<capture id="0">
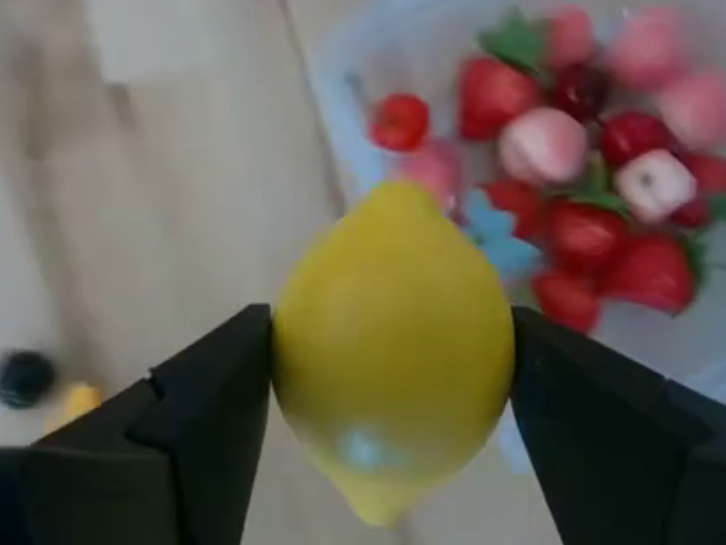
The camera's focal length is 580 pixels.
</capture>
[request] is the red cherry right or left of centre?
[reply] right
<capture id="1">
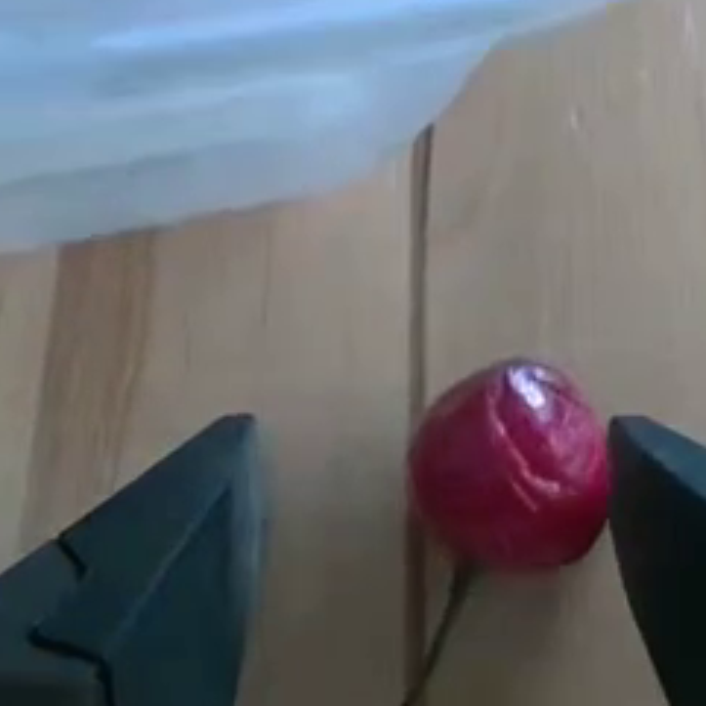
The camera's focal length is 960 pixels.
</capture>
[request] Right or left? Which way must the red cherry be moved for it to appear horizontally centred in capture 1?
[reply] left
